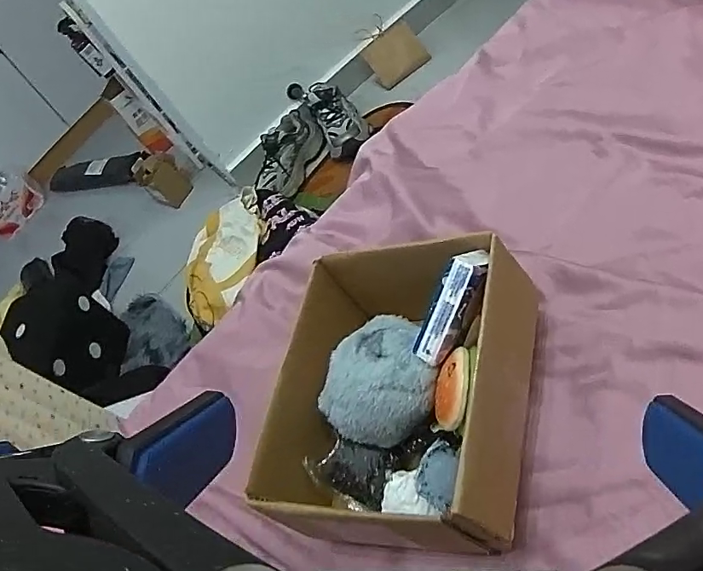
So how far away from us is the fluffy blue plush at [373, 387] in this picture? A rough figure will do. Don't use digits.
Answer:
Forty-one centimetres
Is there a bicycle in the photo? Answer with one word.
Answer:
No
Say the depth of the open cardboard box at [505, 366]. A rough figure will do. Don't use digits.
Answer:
Forty centimetres
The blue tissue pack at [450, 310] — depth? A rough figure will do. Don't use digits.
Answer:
Forty centimetres
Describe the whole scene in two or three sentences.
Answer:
An open cardboard box sits on a surface covered with wrinkled pink fabric, holding a fluffy grey-blue item, a blue and white packet and a few other things. Beyond the fabric, the floor is cluttered with shoes, bags and a black item with pale spots. Two blue-tipped gripper jaws show at the lower left and right edges.
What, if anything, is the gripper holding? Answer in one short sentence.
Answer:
The gripper isn't holding anything.
